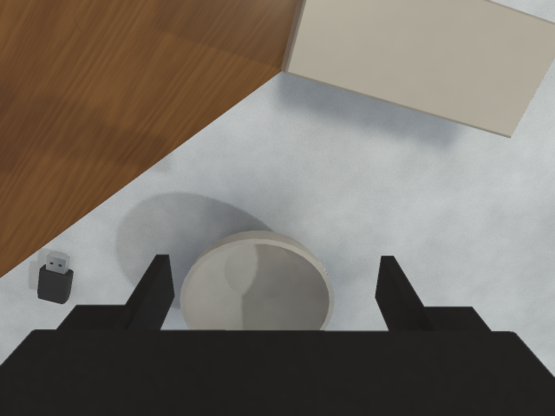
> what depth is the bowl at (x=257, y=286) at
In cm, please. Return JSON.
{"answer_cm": 23.2}
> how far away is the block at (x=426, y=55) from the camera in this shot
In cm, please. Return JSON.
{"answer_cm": 13.2}
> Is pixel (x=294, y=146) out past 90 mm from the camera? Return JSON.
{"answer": true}
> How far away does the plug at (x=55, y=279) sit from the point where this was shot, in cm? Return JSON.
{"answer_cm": 22.0}
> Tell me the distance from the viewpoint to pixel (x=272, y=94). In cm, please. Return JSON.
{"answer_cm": 18.4}
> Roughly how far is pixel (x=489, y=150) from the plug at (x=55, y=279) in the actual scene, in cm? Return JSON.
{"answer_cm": 28.4}
